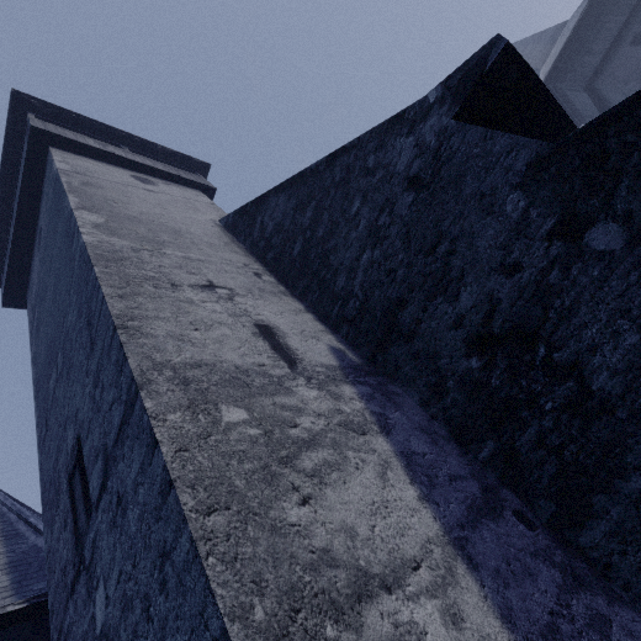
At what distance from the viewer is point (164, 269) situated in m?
4.23

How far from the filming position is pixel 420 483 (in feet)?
8.94

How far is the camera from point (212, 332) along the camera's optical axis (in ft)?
11.2

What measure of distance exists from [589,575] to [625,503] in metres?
0.51

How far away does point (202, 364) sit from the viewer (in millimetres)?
2931

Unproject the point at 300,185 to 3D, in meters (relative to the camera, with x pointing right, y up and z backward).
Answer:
(-0.29, 1.85, -5.37)

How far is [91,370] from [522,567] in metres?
3.48

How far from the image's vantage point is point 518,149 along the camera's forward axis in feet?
10.5

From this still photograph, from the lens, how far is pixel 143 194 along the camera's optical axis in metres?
6.83

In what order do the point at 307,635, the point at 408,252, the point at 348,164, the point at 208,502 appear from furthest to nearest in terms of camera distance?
1. the point at 348,164
2. the point at 408,252
3. the point at 208,502
4. the point at 307,635

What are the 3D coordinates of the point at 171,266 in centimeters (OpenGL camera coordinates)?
(-168, 61, -438)

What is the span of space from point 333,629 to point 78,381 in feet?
10.7

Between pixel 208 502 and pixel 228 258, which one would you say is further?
pixel 228 258

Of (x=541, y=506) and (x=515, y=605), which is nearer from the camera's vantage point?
(x=515, y=605)

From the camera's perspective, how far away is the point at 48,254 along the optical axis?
20.0ft

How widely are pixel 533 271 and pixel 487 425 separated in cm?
127

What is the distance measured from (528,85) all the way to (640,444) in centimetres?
324

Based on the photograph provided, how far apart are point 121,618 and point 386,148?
450 cm

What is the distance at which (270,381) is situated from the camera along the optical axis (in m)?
3.10

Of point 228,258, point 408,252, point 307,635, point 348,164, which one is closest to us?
point 307,635

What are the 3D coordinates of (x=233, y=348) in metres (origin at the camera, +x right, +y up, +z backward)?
(-0.74, -0.23, -3.33)

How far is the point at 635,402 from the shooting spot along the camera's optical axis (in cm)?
258
